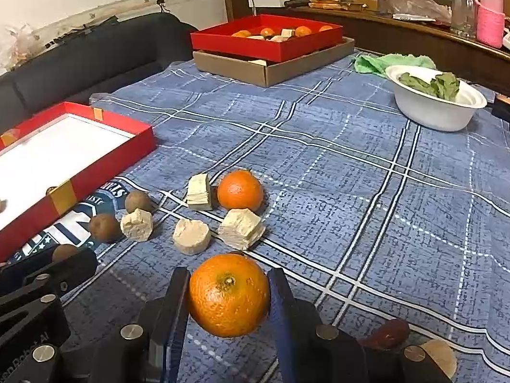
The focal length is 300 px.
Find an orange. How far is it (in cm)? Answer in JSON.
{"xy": [229, 287], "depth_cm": 10.1}
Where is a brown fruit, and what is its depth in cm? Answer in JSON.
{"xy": [104, 225], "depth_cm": 21.7}
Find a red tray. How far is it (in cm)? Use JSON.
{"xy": [216, 39], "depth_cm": 50.2}
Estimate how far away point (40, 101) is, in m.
1.00
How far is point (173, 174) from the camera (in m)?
0.29
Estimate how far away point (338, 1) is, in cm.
78.6
